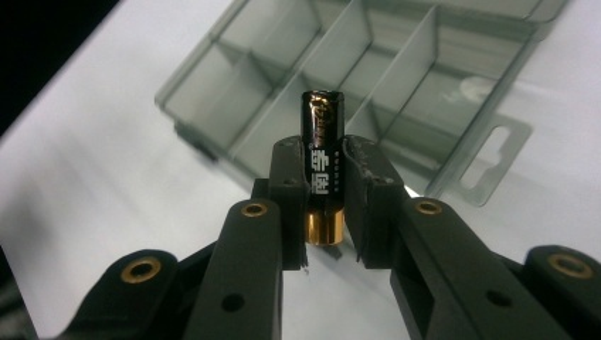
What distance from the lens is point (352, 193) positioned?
8.7 cm

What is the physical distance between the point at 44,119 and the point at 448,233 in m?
0.462

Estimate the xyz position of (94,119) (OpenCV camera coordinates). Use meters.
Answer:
(-0.219, -0.053, 0.325)

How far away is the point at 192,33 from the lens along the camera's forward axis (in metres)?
0.317

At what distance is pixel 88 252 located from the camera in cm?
24.9

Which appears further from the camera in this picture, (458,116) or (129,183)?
(129,183)

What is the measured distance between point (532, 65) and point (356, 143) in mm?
144

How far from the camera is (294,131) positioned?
200 millimetres

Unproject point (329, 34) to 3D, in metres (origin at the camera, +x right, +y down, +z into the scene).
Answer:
(0.018, -0.080, 0.183)

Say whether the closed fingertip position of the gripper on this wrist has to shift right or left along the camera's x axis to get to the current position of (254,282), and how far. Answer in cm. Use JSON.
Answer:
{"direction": "left", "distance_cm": 1.6}

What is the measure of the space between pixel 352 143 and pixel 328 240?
0.102ft

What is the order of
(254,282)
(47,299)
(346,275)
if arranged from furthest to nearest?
(47,299) > (346,275) > (254,282)

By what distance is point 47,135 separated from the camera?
35.3cm

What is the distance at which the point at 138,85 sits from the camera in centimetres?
31.8

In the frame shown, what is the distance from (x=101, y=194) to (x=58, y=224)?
0.053 metres

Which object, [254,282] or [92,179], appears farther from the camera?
[92,179]

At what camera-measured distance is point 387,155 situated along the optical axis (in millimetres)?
180

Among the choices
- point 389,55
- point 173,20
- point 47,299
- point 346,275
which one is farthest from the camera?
point 173,20

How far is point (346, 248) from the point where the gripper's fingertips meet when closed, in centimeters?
7.0

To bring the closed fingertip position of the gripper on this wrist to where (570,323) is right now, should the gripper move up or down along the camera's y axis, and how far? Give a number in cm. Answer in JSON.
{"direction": "down", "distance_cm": 1.9}

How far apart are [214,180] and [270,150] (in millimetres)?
60

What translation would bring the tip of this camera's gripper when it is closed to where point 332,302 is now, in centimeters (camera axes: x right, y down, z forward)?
(0.8, 6.4, 5.0)

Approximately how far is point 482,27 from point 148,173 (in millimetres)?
255

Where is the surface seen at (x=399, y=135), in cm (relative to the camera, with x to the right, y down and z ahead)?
(5.4, -1.9, 16.8)

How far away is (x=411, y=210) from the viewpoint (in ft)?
0.234

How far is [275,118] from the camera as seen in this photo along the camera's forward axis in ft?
0.598

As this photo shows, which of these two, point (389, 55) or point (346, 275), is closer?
point (346, 275)
